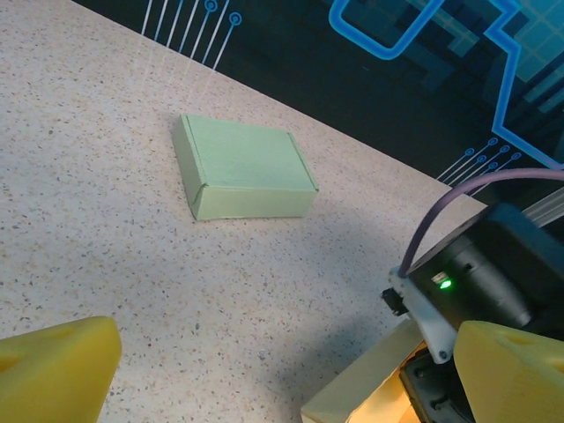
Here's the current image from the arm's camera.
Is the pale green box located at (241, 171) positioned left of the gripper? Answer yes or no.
Yes.
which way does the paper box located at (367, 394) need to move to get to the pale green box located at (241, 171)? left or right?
Left.
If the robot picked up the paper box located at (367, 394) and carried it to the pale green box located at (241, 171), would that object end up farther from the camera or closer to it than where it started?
Farther.
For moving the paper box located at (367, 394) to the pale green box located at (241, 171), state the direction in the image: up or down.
Up.
